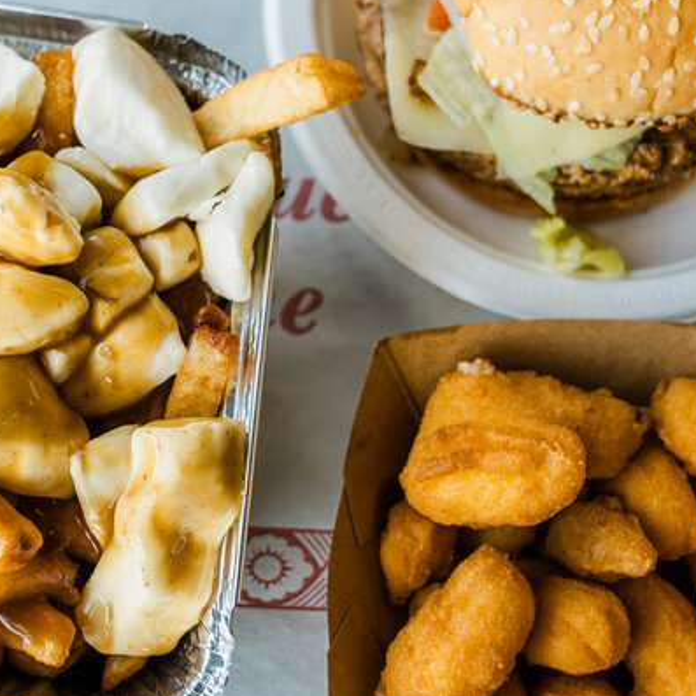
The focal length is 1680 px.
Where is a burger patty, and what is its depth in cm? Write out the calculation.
Location: (567, 179)
Opposite edges: (360, 35), (651, 200)
Apparent span = sqrt((651 - 360)**2 + (200 - 35)**2) = 335 px
Physical span ~ 7.9 cm
Depth = focal length * physical span / apparent span = 1680 * 7.9 / 335 = 39.6 cm
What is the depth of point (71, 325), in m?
0.312
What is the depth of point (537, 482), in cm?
33.6
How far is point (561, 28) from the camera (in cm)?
35.2
